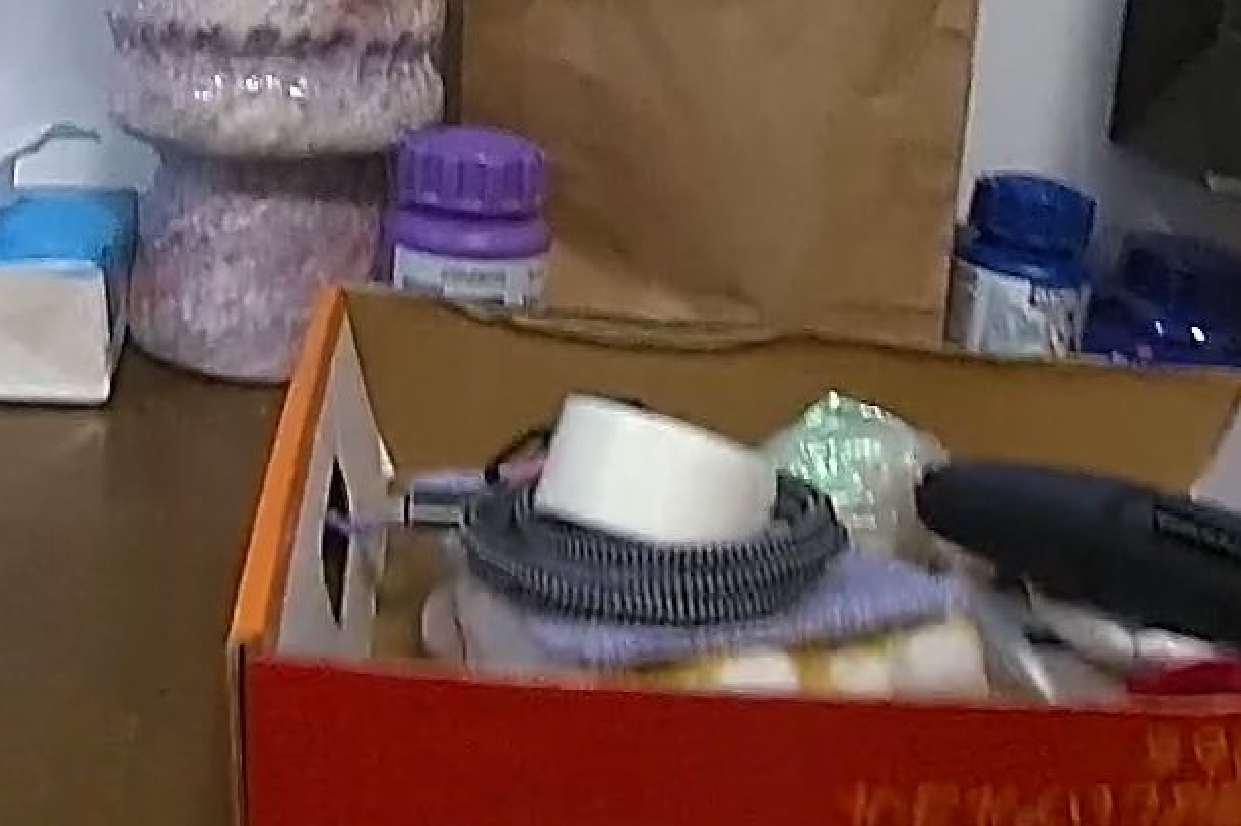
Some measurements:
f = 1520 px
Which direction of camera yaw, left or right, would bring the vase at pixel (279, 29) closer to the middle of the image?
=> Left
If this image were rotated a full 360 degrees, on which side of the vase at pixel (279, 29) would the tape roll at pixel (650, 477) be, left or right?
=> Right
If the length of the vase at pixel (279, 29) is found by multiplying the length of the tape roll at pixel (650, 477) by some factor, would a factor smaller than 1 be wrong?
=> Yes
Along a one-metre shelf, which could you line up fewer of, end to end: the vase at pixel (279, 29) or the tape roll at pixel (650, 477)?
=> The vase
In a top-to-bottom list of what's in the photo, would the vase at pixel (279, 29) be placed after the tape roll at pixel (650, 477)?
=> No
Which of the vase at pixel (279, 29) or the tape roll at pixel (650, 477) would a ball rolled straight from the camera at constant speed hit first, if aimed at each in turn?
=> The tape roll
